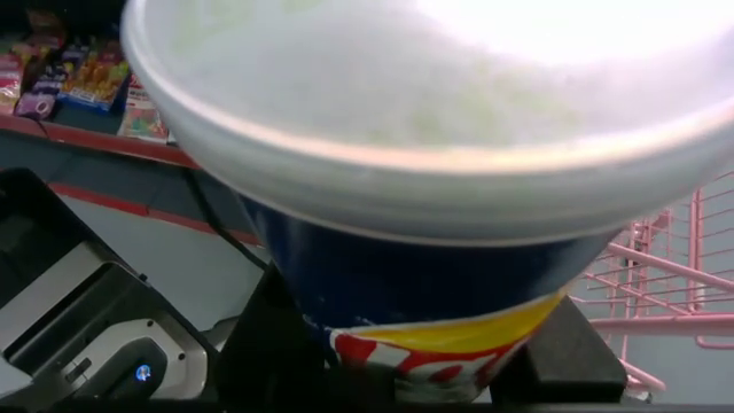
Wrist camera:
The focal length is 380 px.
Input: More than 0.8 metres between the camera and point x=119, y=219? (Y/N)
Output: Y
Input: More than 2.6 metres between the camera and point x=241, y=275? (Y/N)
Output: N
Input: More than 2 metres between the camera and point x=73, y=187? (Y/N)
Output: N
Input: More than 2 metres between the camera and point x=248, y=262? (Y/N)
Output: N
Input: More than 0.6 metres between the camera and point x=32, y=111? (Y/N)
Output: Y
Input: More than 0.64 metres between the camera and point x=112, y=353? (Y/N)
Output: N
